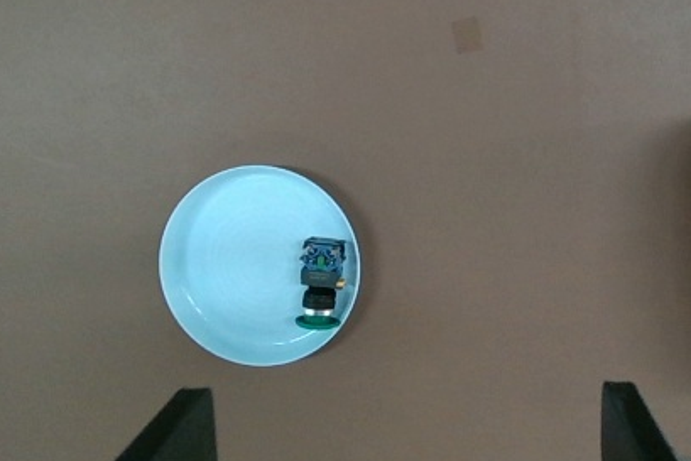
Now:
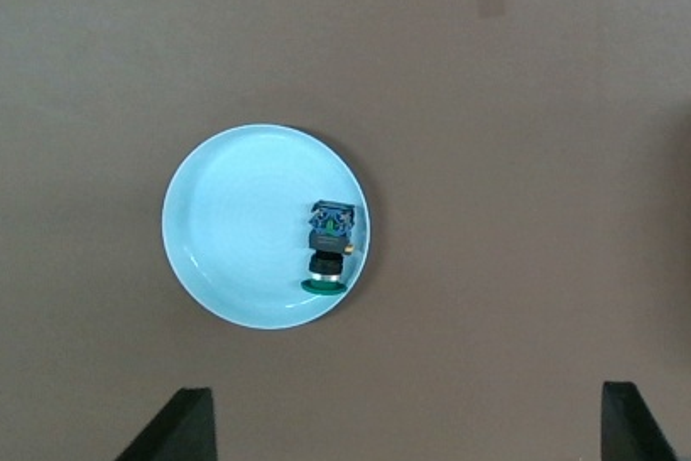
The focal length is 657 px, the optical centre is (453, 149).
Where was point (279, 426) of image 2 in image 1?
out of view
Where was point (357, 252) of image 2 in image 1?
[349, 286]
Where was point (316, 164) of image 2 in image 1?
[306, 202]
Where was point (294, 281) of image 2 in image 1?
[289, 317]
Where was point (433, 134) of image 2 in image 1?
[418, 167]
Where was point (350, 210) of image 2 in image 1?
[340, 245]
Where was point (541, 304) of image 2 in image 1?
[533, 331]
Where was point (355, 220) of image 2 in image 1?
[346, 255]
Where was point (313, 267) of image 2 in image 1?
[306, 303]
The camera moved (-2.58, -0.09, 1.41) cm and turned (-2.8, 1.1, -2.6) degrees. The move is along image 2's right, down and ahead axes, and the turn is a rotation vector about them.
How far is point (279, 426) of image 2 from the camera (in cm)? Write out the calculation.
Match in image 1: out of view, so can't triangulate
Depth ≈ 61.8 cm
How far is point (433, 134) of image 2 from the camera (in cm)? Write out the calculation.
Match in image 1: (418, 167)
Lens distortion: small
Without the rotation = (418, 167) rotated by (2.8, -1.1, 2.6) degrees = (405, 133)
Parallax in x = 405 - 433 = -28 px
Pixels from centre = 405 - 453 = -48 px
Depth = (focal length · move right - pixels from centre · move ahead) / parallax = (657 · (-2.58) - (-48) · 1.41) / (-28) = (-1695.06 - (-67.68)) / (-28) = -1627.38 / (-28) = 58.1 cm
